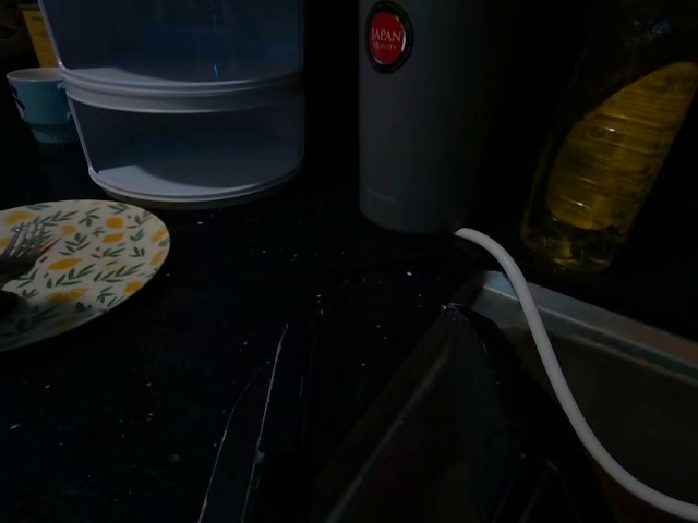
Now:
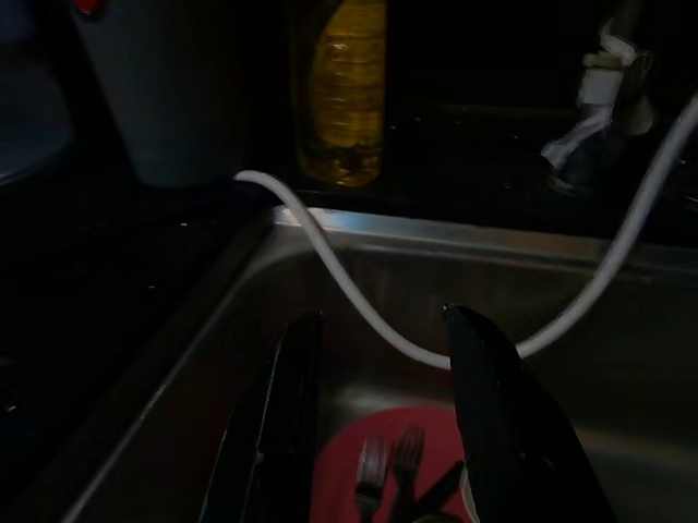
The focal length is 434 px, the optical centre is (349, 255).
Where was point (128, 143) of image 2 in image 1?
[364, 179]
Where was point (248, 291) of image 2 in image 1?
[455, 354]
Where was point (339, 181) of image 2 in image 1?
[559, 260]
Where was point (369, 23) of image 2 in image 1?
[658, 113]
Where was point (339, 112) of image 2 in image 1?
[585, 193]
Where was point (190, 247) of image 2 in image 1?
[415, 299]
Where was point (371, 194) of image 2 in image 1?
[599, 284]
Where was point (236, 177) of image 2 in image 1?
[457, 232]
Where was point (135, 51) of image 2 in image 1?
[410, 105]
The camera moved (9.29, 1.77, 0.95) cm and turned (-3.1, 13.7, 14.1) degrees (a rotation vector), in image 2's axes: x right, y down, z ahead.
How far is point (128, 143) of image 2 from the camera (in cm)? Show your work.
Same point in image 1: (364, 179)
Lens distortion: small
Without the rotation = (364, 179) rotated by (3.1, -13.7, -14.1) degrees = (237, 164)
Shift in x = 237 - 128 = 109 px
Pixels from centre = 237 - 349 = -112 px
Depth = (focal length * move right - pixels from centre * move ahead) / shift = (434 * 9.29 - (-112) * 0.95) / 109 = (4031.86 - (-106.4)) / 109 = 4138.26 / 109 = 38.0 cm
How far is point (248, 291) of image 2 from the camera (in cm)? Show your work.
Same point in image 1: (455, 354)
Lens distortion: small
Without the rotation = (455, 354) rotated by (3.1, -13.7, -14.1) degrees = (367, 312)
Shift in x = 367 - 248 = 119 px
Pixels from centre = 367 - 349 = 18 px
Depth = (focal length * move right - pixels from centre * move ahead) / shift = (434 * 9.29 - 18 * 0.95) / 119 = (4031.86 - 17.1) / 119 = 4014.76 / 119 = 33.7 cm
